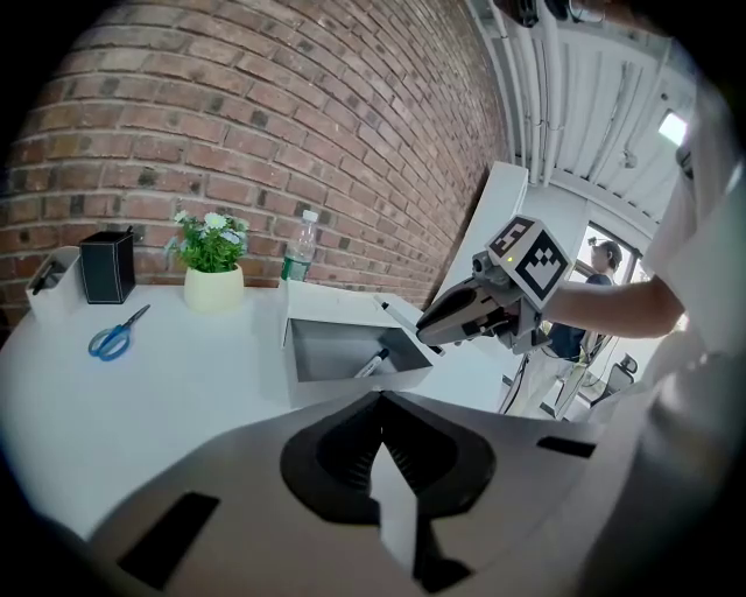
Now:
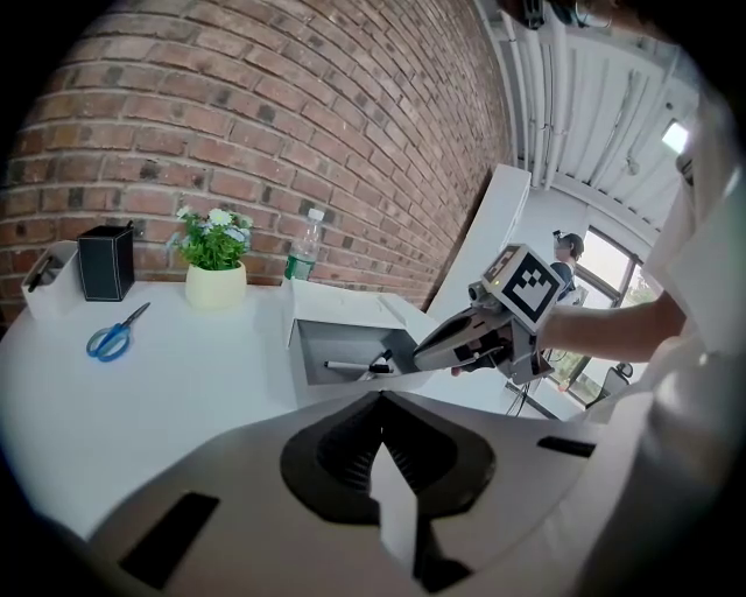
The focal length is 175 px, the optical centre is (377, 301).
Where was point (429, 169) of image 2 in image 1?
[425, 168]
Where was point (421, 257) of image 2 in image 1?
[420, 256]
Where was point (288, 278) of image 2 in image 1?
[284, 279]
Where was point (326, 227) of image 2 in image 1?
[322, 229]
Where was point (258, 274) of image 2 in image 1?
[256, 277]
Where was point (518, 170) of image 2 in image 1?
[515, 167]
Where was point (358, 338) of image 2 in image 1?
[354, 337]
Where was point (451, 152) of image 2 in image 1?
[447, 150]
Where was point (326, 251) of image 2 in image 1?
[323, 252]
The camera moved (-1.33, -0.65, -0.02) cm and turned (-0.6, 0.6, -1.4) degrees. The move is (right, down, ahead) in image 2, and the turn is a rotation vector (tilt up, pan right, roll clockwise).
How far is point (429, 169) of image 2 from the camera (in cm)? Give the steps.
Match in image 1: (425, 168)
Lens distortion: too large to triangulate
Estimated depth ~ 65.7 cm
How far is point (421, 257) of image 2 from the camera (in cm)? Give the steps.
Match in image 1: (420, 256)
Lens distortion: small
Corrected for the turn = (420, 256) rotated by (0.6, -0.6, 1.4) degrees = (419, 255)
Shift in x = 419 - 421 = -2 px, too small to triangulate
Estimated depth ~ 99.6 cm
